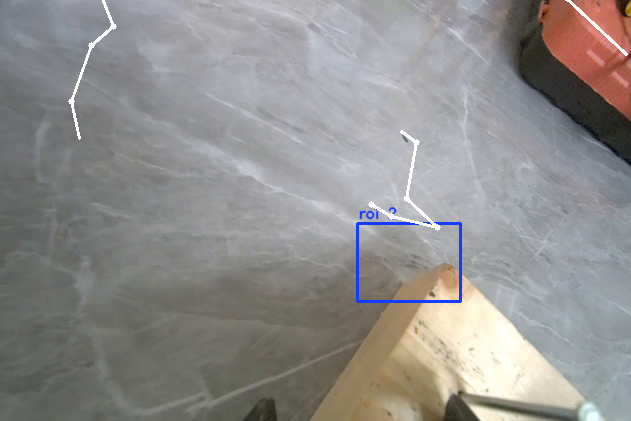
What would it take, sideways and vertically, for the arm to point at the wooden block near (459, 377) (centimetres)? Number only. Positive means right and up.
[+3.7, +0.4]
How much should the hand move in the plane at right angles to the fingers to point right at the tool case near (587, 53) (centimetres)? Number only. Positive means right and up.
[+17.7, +11.7]
